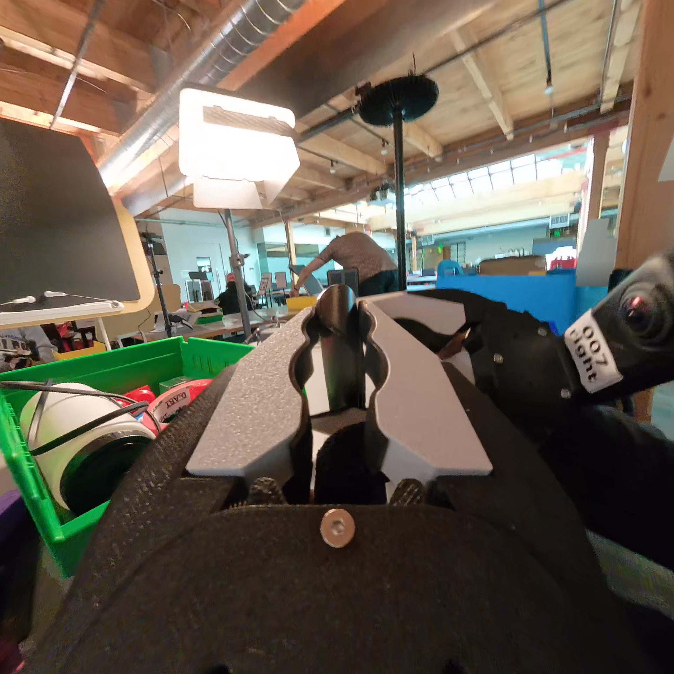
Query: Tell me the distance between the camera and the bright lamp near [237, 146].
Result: Roughly 58.8 cm.
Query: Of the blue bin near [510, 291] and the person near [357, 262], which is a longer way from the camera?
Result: The person, it's more distant.
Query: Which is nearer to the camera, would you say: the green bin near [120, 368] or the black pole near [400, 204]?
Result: The green bin sits closer.
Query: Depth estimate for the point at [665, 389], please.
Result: I'd say 199.6 cm.
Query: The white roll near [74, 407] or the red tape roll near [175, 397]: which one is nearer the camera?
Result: the white roll
